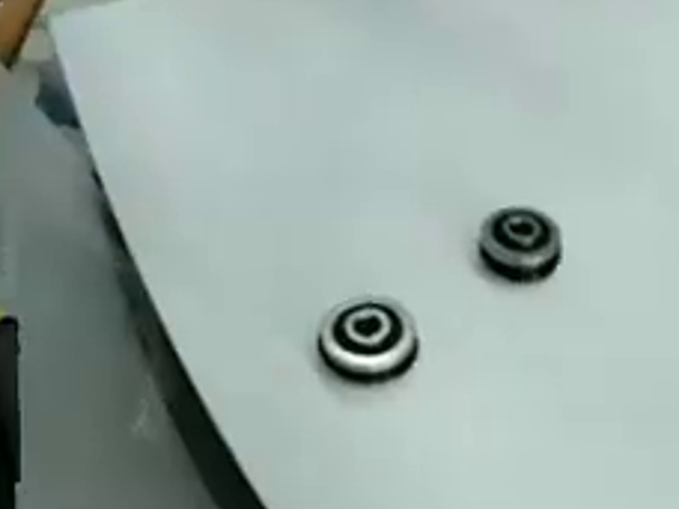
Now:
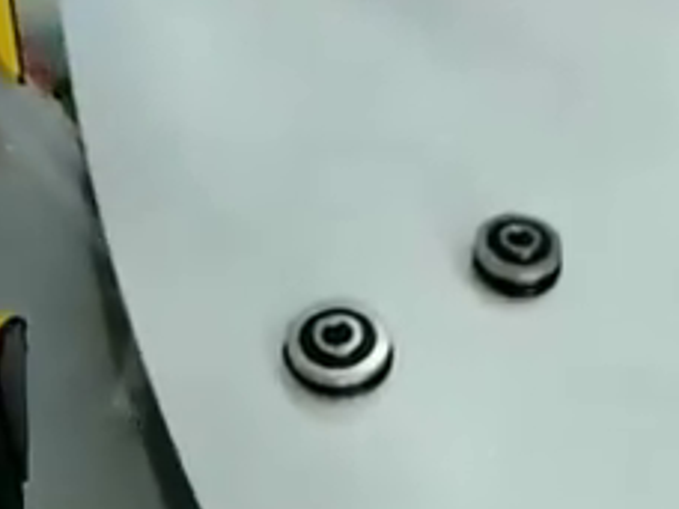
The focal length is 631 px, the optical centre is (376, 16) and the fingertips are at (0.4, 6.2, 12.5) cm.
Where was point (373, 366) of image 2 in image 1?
[401, 353]
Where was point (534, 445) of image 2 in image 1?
[554, 414]
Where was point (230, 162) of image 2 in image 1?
[243, 176]
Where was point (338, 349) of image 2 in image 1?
[368, 339]
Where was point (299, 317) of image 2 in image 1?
[331, 312]
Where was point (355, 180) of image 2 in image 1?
[363, 185]
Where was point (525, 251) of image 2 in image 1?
[527, 239]
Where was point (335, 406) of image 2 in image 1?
[368, 391]
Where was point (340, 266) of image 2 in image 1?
[356, 263]
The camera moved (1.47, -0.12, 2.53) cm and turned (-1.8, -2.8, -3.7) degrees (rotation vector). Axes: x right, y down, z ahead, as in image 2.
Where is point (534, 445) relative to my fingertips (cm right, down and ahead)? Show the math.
Same point in image 1: (554, 414)
Lens distortion: too large to triangulate
Depth: about 19.7 cm
Right of the camera: about 6.1 cm
Down from the camera: about 16.5 cm
Offset = (right, down, depth) - fingertips = (6.1, 16.5, 19.7) - (0.4, 6.2, 12.5) = (5.7, 10.3, 7.2) cm
If I closed now, would that point be between the fingertips? no
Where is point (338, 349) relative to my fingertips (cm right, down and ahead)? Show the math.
Same point in image 1: (368, 339)
Lens distortion: significant, but it mostly cancels in the depth
Corrected for the turn = (368, 339) rotated by (1.8, 2.8, 3.7) degrees = (379, 314)
Disparity in x = 379 - 338 = 41 px
Pixels from centre = 379 - 376 = 3 px
Depth = (focal length * move right - pixels from centre * move ahead) / disparity = (631 * 1.47 - 3 * 2.53) / 41 = (927.57 - 7.59) / 41 = 919.98 / 41 = 22.4 cm
Right of the camera: about -1.5 cm
Down from the camera: about 13.2 cm
Offset = (right, down, depth) - fingertips = (-1.5, 13.2, 22.4) - (0.4, 6.2, 12.5) = (-1.9, 7.0, 9.9) cm
If I closed now, would that point be between the fingertips? no
